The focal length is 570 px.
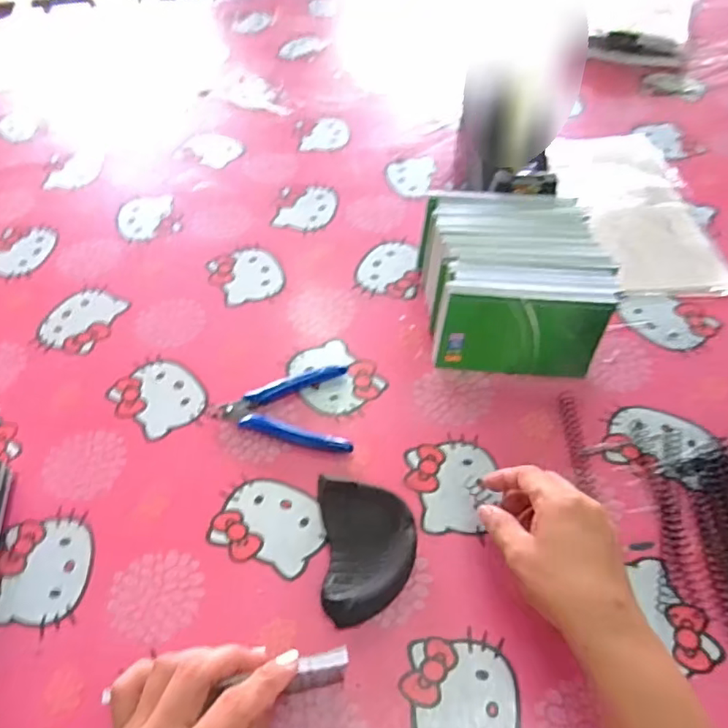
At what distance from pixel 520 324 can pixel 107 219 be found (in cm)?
46.8

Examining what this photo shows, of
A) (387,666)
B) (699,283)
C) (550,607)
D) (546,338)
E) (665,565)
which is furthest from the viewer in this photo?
(699,283)

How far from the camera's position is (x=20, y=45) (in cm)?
95.0

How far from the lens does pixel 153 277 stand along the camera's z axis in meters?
0.58

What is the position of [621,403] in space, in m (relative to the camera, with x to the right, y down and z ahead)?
(0.215, 0.036, 0.505)

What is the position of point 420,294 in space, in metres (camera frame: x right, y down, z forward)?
(0.052, -0.067, 0.574)

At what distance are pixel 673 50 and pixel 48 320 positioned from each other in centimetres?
91.7

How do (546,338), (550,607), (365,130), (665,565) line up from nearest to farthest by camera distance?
(550,607) → (665,565) → (546,338) → (365,130)

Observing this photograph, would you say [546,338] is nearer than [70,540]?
No

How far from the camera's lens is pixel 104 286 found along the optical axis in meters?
0.57

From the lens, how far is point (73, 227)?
622 mm

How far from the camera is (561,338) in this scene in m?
0.50

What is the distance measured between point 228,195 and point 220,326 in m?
0.21

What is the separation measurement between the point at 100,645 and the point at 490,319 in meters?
0.39

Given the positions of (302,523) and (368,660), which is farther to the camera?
(302,523)

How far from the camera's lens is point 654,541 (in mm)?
431

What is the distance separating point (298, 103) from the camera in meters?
0.81

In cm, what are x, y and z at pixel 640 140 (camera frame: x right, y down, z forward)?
(33.3, -27.1, 75.3)

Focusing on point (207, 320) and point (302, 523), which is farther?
point (207, 320)

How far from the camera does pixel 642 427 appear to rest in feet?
1.62

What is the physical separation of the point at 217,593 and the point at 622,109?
782 mm

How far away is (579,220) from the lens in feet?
1.74

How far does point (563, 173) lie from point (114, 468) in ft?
1.97
